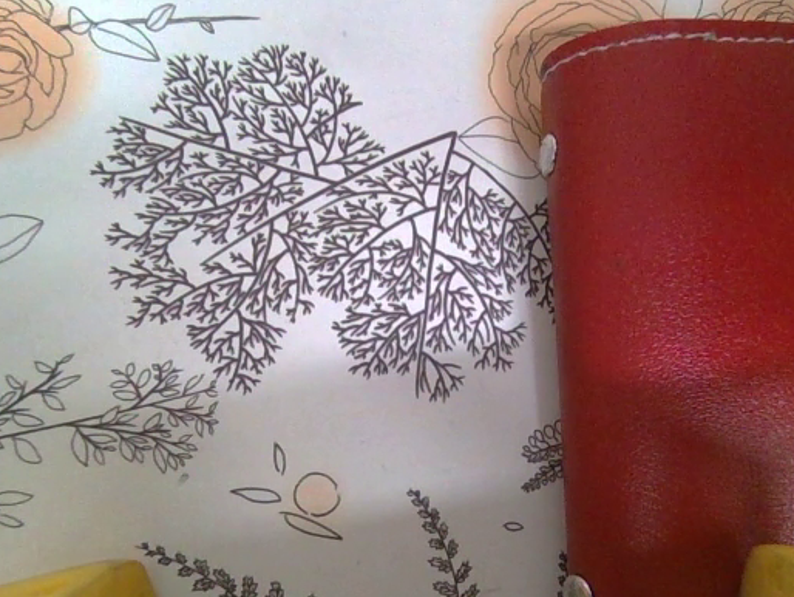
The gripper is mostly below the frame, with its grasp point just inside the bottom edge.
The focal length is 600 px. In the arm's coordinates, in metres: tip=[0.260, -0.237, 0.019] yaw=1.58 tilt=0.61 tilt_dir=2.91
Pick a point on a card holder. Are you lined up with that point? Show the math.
Card holder: at (736, 341)
Spot straight below the gripper: (434, 568)
Offset right in the image ≈ 0.043 m
Offset up in the image ≈ 0.035 m
Image right, in the arm's axes = (cos(yaw), sin(yaw)) = (cos(1.58), sin(1.58)) = (-0.009, 1.000)
Image up, in the arm's axes = (-sin(yaw), cos(yaw)) = (-1.000, -0.009)
Move = offset right × image right + offset up × image up = 0.043 × (-0.009, 1.000) + 0.035 × (-1.000, -0.009) = (-0.035, 0.043) m
Goal = tip + move = (0.260, -0.237) + (-0.035, 0.043) = (0.225, -0.194) m
Distance to move = √((-0.035)² + 0.043²) = 0.055 m
Lined up (within 0.02 m)? 0.055 ≥ 0.02, so no
